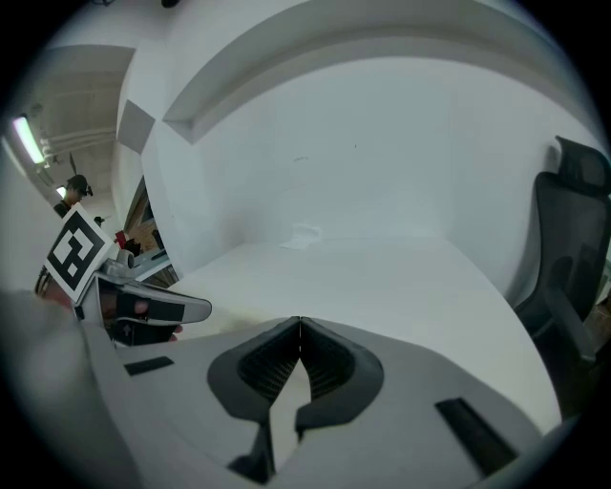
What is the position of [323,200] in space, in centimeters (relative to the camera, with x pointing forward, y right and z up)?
(45.2, 5.8, 14.7)

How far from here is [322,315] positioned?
213mm

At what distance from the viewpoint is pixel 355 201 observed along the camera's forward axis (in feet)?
1.37

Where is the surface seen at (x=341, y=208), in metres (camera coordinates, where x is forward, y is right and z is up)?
(0.442, 0.115, 0.117)

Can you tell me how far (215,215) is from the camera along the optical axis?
26.63 inches

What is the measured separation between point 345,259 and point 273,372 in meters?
0.32

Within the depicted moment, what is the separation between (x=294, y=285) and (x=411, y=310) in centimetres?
22.2

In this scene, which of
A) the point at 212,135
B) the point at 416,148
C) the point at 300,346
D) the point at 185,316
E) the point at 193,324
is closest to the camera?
the point at 300,346

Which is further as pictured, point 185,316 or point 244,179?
point 244,179

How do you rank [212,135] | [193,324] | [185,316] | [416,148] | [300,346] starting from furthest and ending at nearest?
[212,135] → [416,148] → [193,324] → [185,316] → [300,346]

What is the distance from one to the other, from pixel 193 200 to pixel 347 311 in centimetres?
83.4

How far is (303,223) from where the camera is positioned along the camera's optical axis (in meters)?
0.51

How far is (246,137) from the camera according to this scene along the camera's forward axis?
44.9 cm

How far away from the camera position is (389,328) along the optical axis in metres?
0.16

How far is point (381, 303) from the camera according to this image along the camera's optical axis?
207mm

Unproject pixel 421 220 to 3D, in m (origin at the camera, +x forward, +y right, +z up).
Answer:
(0.362, 0.350, 0.077)

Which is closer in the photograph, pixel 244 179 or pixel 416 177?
pixel 416 177

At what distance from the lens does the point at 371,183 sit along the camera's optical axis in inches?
14.94

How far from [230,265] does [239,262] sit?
3.0 cm

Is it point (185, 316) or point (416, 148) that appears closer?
point (185, 316)

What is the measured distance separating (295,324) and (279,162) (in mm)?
501

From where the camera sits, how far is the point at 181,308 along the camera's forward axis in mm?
119

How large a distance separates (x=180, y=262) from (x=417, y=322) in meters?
1.04
